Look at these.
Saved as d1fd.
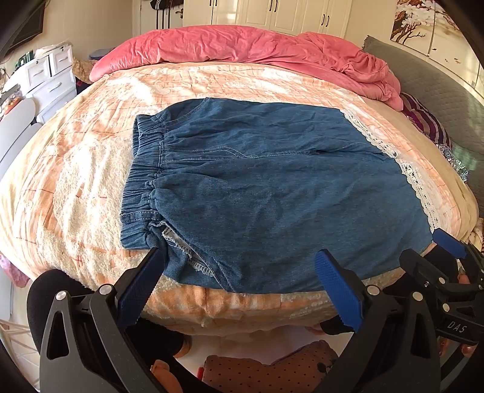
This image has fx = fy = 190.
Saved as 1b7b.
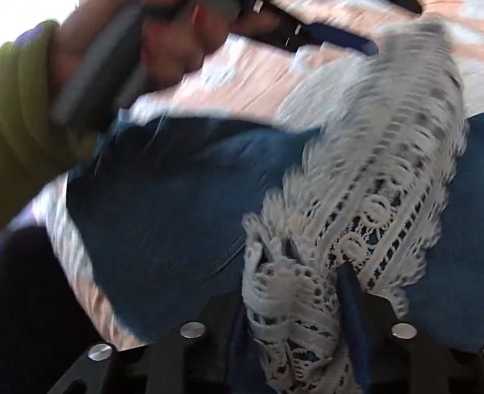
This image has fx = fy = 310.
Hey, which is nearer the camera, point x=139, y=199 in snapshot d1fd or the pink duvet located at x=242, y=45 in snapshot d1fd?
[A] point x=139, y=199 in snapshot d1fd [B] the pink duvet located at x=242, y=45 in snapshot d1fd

A

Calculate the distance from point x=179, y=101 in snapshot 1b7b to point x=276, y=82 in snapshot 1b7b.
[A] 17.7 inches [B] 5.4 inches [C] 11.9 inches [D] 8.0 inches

B

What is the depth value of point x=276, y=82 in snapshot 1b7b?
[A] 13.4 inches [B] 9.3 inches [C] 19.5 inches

A

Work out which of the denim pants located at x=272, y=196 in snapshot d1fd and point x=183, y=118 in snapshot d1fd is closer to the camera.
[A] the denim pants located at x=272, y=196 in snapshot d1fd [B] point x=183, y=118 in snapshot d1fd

A

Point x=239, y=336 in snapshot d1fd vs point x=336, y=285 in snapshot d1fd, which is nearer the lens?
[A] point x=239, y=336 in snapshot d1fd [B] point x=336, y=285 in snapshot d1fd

B

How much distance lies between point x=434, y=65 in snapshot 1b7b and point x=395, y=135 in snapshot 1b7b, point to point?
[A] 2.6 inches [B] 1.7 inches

A

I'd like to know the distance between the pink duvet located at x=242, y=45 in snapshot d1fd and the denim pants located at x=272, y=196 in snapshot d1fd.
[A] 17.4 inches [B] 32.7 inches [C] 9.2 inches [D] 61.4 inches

B

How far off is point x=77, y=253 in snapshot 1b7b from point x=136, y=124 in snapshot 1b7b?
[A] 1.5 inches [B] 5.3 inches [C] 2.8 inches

B

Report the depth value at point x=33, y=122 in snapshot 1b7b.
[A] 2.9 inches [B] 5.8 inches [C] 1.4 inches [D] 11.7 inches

B

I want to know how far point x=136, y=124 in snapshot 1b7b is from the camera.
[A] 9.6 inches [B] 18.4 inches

A

